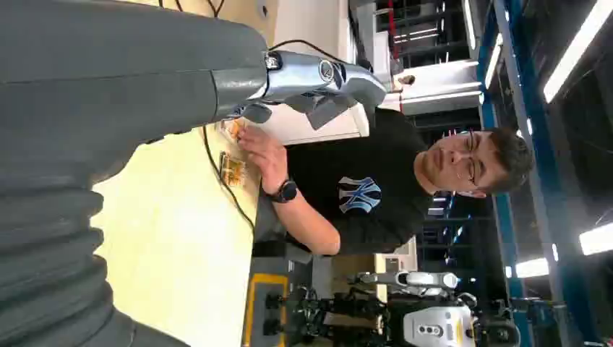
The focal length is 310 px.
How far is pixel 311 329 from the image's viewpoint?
1183 mm

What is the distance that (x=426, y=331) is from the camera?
1016 millimetres

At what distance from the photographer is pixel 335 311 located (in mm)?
1184

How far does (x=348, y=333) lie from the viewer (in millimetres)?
1137

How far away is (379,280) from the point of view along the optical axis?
3.755 feet

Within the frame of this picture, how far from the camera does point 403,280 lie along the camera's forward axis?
112.5 centimetres

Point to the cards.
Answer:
(232, 165)

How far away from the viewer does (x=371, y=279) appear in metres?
1.16

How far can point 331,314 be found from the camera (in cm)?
119.4
